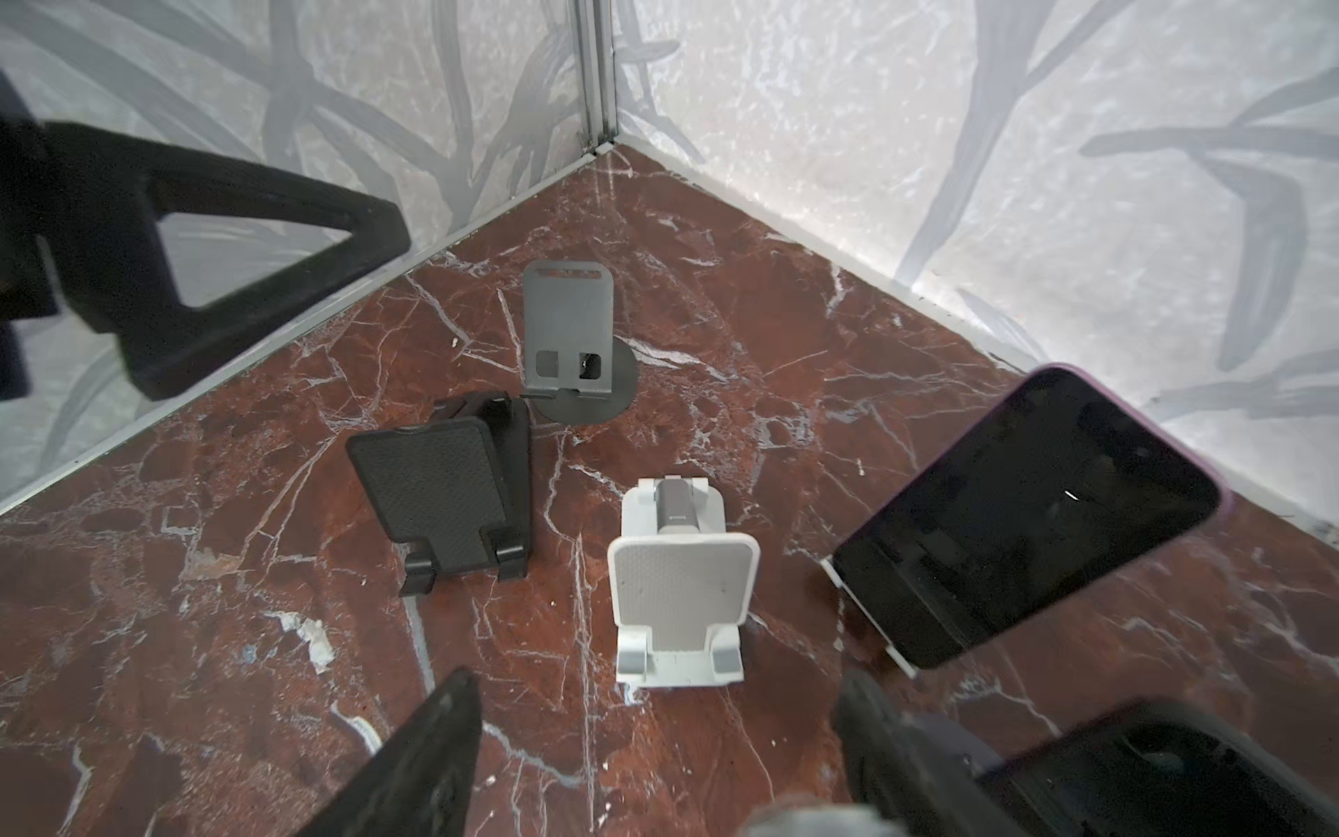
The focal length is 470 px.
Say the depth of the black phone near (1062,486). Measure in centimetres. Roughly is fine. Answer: 19 centimetres
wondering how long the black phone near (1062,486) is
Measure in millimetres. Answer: 146 millimetres
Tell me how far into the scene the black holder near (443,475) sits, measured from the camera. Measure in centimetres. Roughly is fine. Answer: 24 centimetres
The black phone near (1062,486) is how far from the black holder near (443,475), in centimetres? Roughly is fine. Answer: 28 centimetres
